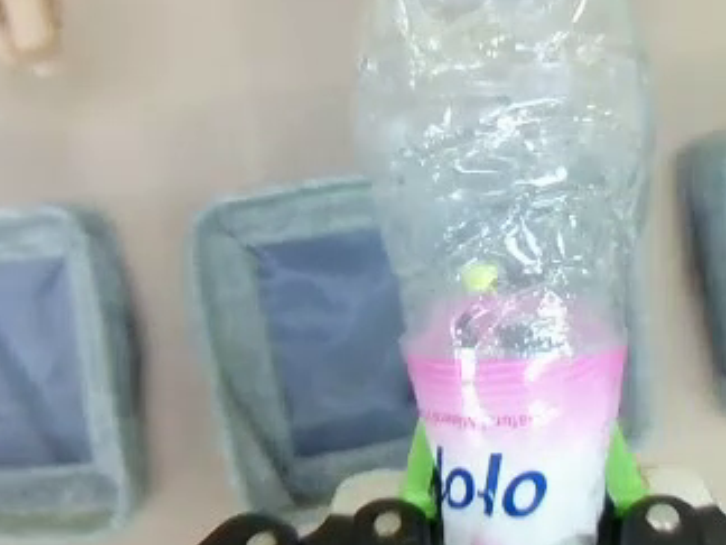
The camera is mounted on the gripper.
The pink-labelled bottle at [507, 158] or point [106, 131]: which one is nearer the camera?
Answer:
The pink-labelled bottle at [507, 158].
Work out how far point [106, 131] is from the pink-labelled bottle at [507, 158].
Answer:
52.5 centimetres.
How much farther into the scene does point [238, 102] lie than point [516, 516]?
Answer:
47.3 centimetres.
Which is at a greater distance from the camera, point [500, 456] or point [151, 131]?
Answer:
Point [151, 131].
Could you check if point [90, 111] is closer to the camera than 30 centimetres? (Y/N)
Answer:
N.
